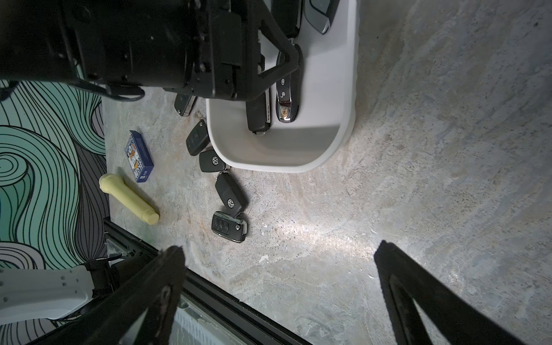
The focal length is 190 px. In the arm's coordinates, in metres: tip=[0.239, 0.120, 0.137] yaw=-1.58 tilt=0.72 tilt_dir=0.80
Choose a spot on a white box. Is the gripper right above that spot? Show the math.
White box: at (350, 89)
Going straight down, the gripper lands at: (346, 222)
Error right in the image ≈ 0.016 m
Error up in the image ≈ 0.109 m
Image right, in the arm's axes = (cos(yaw), sin(yaw)) = (cos(-1.58), sin(-1.58)) = (-0.009, -1.000)
Image up, in the arm's axes = (-sin(yaw), cos(yaw)) = (1.000, -0.009)
Move = error right × image right + error up × image up = 0.016 × (-0.009, -1.000) + 0.109 × (1.000, -0.009) = (0.109, -0.017) m
Goal = tip + move = (0.239, 0.120) + (0.109, -0.017) = (0.348, 0.103) m
Distance to move = √(0.109² + (-0.017)²) = 0.110 m
Lined up (within 0.02 m)? 0.110 ≥ 0.02, so no
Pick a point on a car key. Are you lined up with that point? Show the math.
Car key: at (285, 98)
Going straight down, the gripper lands at: (346, 222)
Error right in the image ≈ -0.065 m
Error up in the image ≈ 0.130 m
Image right, in the arm's axes = (cos(yaw), sin(yaw)) = (cos(-1.58), sin(-1.58)) = (-0.009, -1.000)
Image up, in the arm's axes = (-sin(yaw), cos(yaw)) = (1.000, -0.009)
Move = error right × image right + error up × image up = -0.065 × (-0.009, -1.000) + 0.130 × (1.000, -0.009) = (0.131, 0.064) m
Goal = tip + move = (0.239, 0.120) + (0.131, 0.064) = (0.370, 0.184) m
Distance to move = √(0.131² + 0.064²) = 0.146 m
Lined up (within 0.02 m)? 0.146 ≥ 0.02, so no
